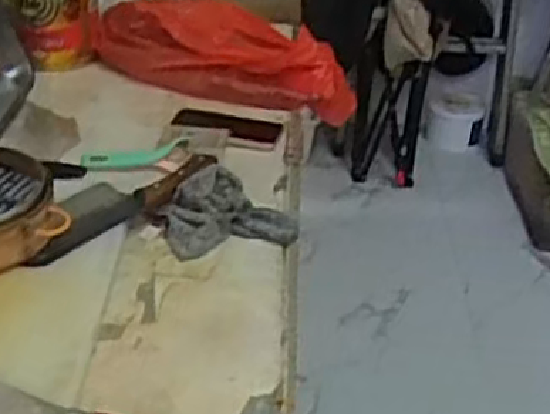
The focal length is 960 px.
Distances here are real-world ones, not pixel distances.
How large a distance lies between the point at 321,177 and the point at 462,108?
1.612 ft

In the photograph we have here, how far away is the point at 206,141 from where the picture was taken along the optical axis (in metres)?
1.22

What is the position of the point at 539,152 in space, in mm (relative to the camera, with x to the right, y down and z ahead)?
(684, -141, 2541)

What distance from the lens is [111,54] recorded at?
1.41 meters

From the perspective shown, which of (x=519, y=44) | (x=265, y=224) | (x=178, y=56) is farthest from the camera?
(x=519, y=44)

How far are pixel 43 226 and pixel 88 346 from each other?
0.423ft

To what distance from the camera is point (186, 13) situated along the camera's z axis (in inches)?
54.97

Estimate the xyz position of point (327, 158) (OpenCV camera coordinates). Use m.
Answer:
(0.149, -0.138, 2.757)

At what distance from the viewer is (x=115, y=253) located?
3.215 feet

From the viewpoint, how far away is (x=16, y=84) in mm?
1328

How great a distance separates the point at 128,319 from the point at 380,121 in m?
1.68

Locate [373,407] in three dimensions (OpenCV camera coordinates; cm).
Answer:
(18.7, 38.5, 188.1)

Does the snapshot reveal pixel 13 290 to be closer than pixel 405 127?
Yes

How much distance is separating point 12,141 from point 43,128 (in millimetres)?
57

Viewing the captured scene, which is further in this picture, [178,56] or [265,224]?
[178,56]

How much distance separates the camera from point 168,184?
3.524ft

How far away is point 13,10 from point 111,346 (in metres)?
0.71

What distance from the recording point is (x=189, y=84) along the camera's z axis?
1.35 meters

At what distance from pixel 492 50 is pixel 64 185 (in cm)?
191.9

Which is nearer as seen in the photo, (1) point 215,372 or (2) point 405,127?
(1) point 215,372

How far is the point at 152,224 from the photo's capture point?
1039 millimetres

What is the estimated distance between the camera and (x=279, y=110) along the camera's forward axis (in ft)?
4.50

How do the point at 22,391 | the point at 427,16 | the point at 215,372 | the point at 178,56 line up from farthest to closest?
1. the point at 427,16
2. the point at 178,56
3. the point at 215,372
4. the point at 22,391
